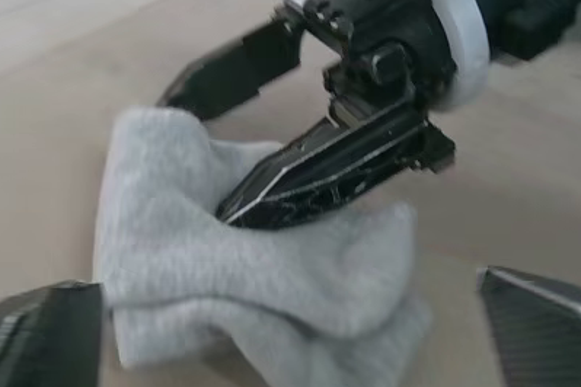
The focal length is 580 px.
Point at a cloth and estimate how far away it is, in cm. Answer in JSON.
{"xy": [313, 300], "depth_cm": 16.6}
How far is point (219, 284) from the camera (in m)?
0.161
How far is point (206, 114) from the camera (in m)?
0.235
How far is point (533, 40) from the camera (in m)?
0.197
